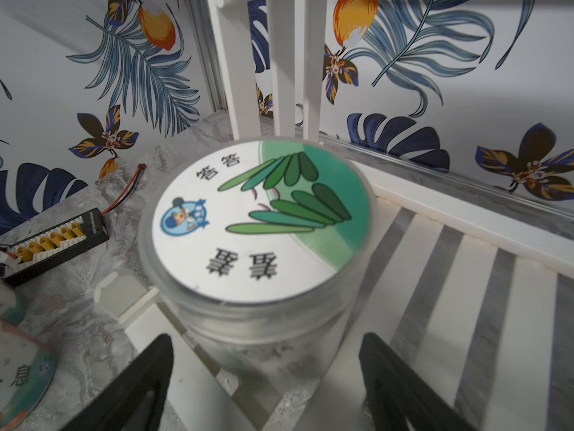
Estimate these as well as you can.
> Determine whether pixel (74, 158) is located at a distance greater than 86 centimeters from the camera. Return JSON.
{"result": false}
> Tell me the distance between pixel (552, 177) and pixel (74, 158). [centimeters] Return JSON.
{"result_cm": 81.7}
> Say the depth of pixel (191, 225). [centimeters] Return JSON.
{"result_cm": 9.4}
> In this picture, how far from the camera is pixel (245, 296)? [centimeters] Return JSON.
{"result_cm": 7.7}
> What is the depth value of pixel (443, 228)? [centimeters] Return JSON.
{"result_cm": 19.0}
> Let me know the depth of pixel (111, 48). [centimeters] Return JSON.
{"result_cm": 43.5}
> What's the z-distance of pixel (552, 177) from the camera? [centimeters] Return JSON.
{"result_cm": 38.0}
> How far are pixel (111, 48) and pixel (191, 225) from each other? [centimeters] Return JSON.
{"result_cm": 54.8}
